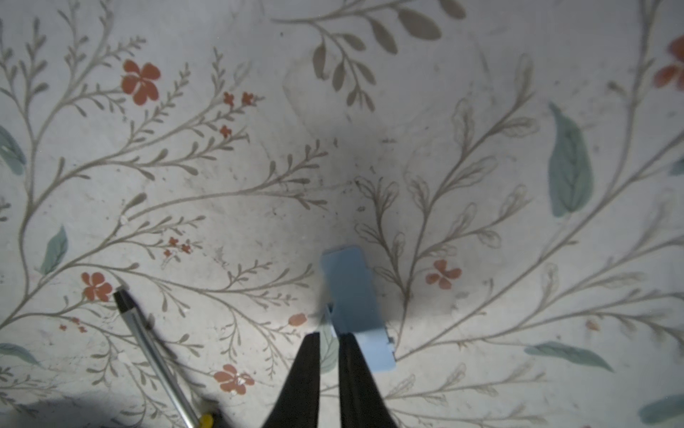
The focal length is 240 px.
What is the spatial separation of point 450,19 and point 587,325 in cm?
11.8

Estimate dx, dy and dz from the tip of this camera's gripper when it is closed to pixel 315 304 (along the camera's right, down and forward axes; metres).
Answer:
(-0.008, -0.012, 0.009)

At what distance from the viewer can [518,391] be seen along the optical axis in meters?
0.106

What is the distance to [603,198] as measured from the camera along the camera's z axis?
0.266 feet

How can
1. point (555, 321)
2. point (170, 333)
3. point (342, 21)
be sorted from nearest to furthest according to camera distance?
point (342, 21) < point (555, 321) < point (170, 333)

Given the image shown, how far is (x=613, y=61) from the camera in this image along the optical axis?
0.070 metres

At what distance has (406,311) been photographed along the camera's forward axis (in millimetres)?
101

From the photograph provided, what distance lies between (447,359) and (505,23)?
11.8 cm

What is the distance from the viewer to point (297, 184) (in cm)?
9.1

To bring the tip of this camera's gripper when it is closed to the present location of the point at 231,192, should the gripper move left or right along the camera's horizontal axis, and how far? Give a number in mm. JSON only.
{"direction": "left", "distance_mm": 40}

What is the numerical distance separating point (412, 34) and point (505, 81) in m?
0.032

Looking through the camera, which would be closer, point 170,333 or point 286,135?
point 286,135

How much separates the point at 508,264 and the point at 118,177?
157 millimetres

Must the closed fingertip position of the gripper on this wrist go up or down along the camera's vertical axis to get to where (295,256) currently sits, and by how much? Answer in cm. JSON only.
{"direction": "up", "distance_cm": 3.2}

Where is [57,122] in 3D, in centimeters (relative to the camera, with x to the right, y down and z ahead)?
(-10.7, -3.2, 9.3)

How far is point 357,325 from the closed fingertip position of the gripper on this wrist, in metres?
0.015

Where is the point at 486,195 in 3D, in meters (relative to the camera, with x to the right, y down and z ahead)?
(0.055, -0.005, 0.085)

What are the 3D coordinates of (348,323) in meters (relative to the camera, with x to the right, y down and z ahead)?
(0.007, 0.046, 0.105)

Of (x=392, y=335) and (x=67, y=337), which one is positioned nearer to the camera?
(x=392, y=335)

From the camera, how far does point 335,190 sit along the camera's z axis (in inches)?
3.53

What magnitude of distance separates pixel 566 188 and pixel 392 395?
0.354 feet

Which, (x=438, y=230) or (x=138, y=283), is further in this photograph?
(x=138, y=283)

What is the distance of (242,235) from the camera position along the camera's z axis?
99 mm

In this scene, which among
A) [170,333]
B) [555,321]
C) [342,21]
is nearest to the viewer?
[342,21]

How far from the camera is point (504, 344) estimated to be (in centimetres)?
10.0

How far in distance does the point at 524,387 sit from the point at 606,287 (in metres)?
0.052

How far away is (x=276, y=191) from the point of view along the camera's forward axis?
92mm
